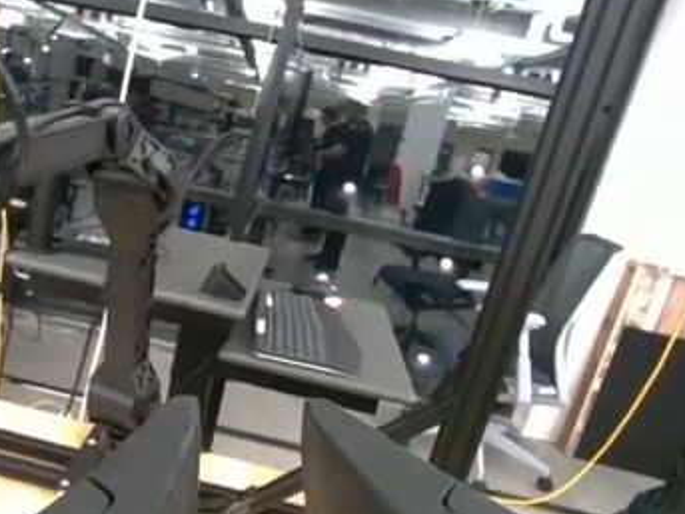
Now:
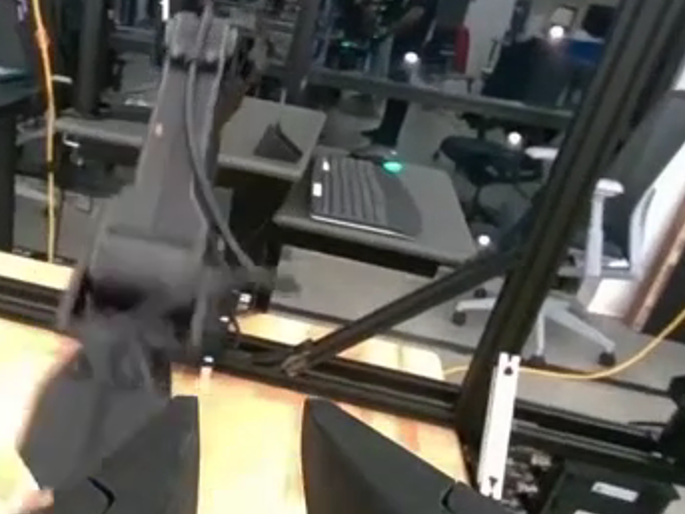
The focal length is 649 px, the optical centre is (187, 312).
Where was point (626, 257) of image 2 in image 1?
[553, 384]
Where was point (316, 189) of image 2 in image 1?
[260, 325]
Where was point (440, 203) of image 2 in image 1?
[378, 339]
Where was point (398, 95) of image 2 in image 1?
[337, 227]
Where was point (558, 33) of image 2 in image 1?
[479, 173]
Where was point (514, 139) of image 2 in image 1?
[446, 265]
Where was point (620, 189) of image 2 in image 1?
[543, 321]
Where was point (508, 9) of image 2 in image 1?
[434, 150]
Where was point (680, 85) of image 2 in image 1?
[585, 228]
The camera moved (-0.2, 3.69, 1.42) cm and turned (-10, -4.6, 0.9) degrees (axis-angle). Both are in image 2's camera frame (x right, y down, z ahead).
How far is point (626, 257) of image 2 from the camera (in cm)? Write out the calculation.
Same point in image 1: (553, 384)
Lens distortion: small
With the camera's turn undone = (553, 384) rotated by (10, 4.6, -0.9) degrees = (624, 265)
Parallax in y = 265 - 257 = 8 px, too small to triangulate
Estimated depth: about 269.1 cm
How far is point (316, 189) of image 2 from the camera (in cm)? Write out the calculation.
Same point in image 1: (260, 325)
Lens distortion: small
With the camera's turn undone = (260, 325) rotated by (10, 4.6, -0.9) degrees = (314, 209)
Parallax in y = 209 - 189 = 20 px
Pixels from centre = 209 - 312 = -103 px
Depth = (focal length * move down - pixels from centre * move ahead) / parallax = (649 * 3.69 - (-103) * 1.42) / 20 = (2394.81 - (-146.26)) / 20 = 2541.07 / 20 = 127.1 cm
